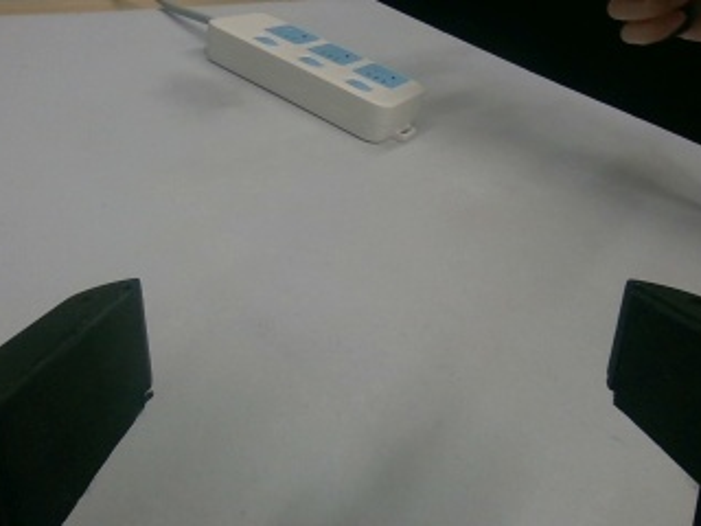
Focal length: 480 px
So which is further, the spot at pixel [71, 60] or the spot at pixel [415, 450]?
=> The spot at pixel [71, 60].
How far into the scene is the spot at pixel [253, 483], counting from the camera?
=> About 14.7 centimetres.
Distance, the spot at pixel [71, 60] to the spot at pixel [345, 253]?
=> About 24.4 centimetres.
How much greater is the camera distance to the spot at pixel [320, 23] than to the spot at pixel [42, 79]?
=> About 20.0 centimetres.
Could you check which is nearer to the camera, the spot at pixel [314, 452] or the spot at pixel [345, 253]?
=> The spot at pixel [314, 452].
